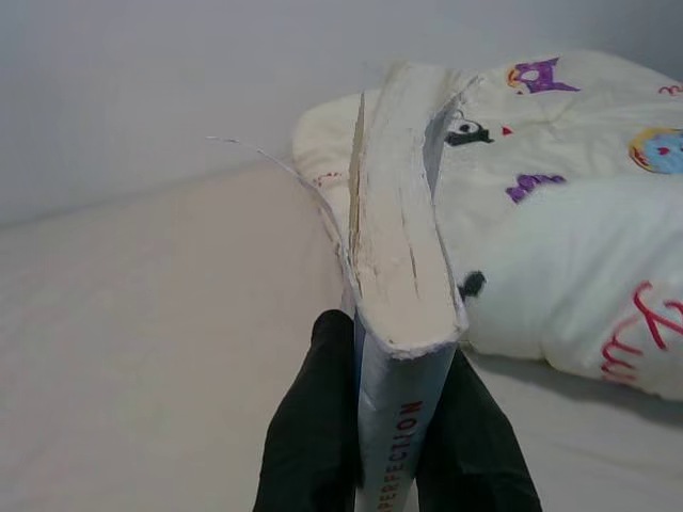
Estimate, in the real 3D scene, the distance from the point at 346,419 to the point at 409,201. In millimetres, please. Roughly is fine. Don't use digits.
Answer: Thirty-seven millimetres
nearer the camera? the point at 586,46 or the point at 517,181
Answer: The point at 517,181
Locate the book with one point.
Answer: 400,257
